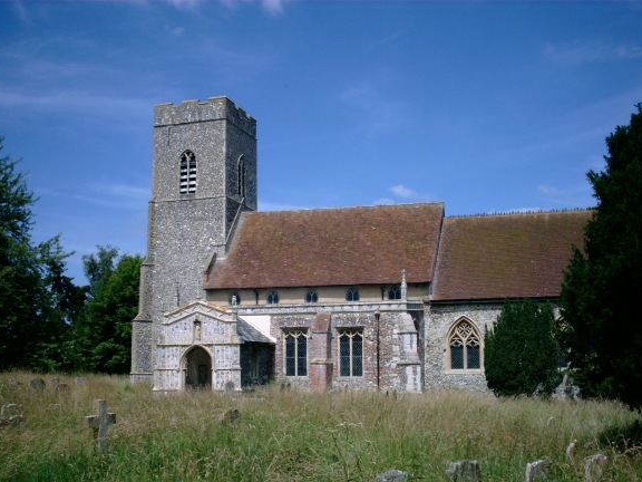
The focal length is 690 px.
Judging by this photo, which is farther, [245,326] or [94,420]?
[245,326]

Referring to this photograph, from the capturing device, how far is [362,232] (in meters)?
32.4

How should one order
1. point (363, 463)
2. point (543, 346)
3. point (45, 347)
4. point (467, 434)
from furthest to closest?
point (45, 347) → point (543, 346) → point (467, 434) → point (363, 463)

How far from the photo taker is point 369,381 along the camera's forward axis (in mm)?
27529

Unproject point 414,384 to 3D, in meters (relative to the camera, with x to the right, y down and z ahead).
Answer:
(3.53, 5.44, 26.24)

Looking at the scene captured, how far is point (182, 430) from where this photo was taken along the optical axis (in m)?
11.3

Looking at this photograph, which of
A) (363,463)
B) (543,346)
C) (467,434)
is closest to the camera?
(363,463)

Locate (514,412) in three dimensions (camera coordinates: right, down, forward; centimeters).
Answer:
(440, 390, 1577)

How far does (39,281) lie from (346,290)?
46.4 ft

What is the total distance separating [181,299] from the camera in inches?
1279

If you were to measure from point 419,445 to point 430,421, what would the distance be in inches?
83.7

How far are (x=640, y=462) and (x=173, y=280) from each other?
26.0m

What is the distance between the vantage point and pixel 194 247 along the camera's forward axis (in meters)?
33.2

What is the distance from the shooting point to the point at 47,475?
9.40 m

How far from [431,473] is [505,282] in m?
20.1

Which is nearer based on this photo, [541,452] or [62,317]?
[541,452]

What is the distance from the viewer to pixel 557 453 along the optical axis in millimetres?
10503

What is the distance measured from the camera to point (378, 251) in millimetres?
30866

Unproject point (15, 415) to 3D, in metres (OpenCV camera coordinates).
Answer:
(-5.36, 3.06, 12.01)

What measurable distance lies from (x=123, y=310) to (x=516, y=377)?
98.8ft

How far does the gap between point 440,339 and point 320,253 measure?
6.92 metres

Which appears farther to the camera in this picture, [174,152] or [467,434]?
[174,152]

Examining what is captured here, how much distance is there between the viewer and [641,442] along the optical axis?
11.6 meters
